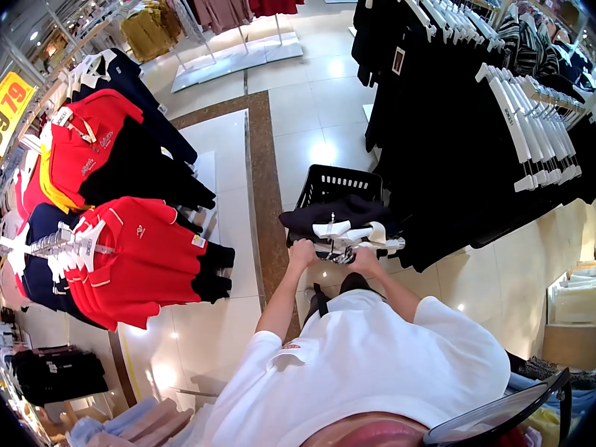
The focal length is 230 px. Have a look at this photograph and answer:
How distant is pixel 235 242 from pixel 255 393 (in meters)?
1.35

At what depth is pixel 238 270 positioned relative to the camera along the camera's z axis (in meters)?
1.51

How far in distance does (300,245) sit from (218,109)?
1.76 metres

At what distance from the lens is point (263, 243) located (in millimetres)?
1545

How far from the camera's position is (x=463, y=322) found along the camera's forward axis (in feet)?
0.78

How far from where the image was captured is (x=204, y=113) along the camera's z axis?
1846mm

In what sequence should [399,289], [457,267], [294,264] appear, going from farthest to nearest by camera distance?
[457,267] > [294,264] > [399,289]

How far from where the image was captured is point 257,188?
163.1 cm

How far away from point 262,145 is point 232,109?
514 mm

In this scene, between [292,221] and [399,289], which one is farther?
[292,221]

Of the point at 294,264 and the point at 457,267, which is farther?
the point at 457,267

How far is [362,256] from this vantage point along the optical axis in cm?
64.3

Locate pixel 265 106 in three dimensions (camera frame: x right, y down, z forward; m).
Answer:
(-0.290, -1.017, 1.794)

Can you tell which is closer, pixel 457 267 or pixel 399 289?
pixel 399 289

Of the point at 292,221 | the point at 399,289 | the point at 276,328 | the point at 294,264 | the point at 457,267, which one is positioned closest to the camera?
the point at 276,328

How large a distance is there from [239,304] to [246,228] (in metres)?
0.52

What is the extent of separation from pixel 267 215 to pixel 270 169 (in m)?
0.35

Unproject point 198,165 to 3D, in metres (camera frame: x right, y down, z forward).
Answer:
(-0.828, -0.469, 1.724)

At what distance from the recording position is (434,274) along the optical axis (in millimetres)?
1343

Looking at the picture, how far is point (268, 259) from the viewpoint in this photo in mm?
1521

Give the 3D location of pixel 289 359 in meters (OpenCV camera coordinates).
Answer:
(-0.015, 0.220, 0.323)

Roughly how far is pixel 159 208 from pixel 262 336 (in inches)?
24.15

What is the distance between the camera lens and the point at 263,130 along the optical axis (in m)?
1.74
